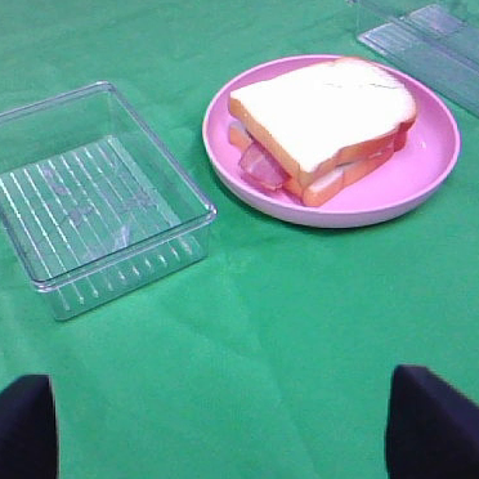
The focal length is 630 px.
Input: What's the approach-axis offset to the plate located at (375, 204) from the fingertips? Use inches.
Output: 15.0 inches
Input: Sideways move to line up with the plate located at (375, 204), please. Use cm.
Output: right: 13.1 centimetres
